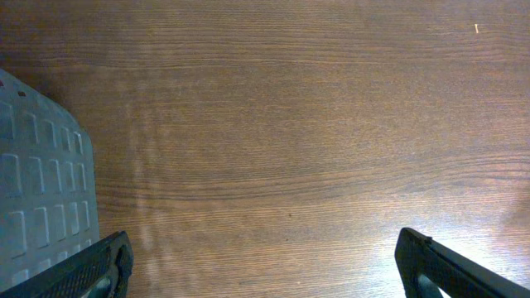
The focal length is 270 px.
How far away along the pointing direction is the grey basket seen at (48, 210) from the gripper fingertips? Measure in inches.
3.9 inches
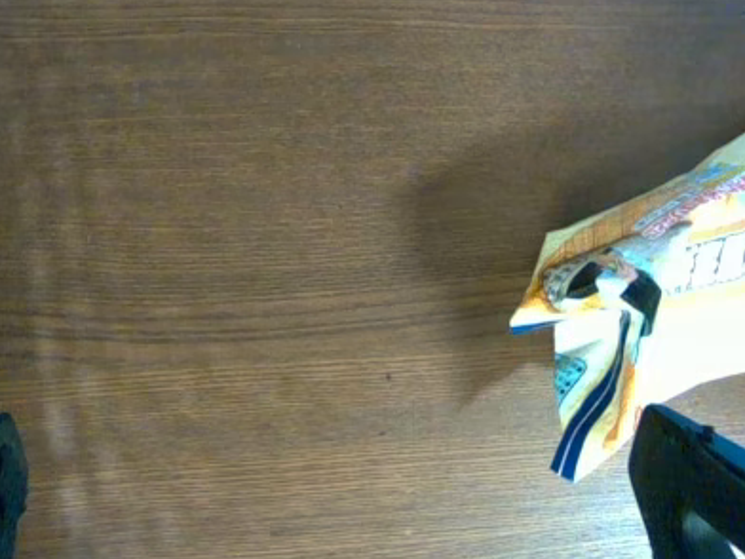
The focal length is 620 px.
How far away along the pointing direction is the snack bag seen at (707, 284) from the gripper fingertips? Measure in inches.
7.3 inches
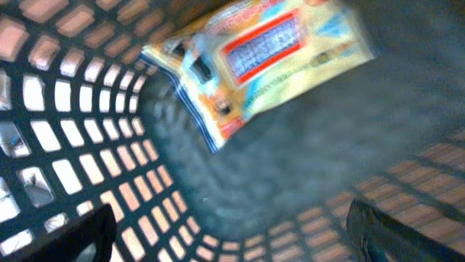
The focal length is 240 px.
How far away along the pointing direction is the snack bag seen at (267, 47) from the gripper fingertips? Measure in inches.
7.3 inches
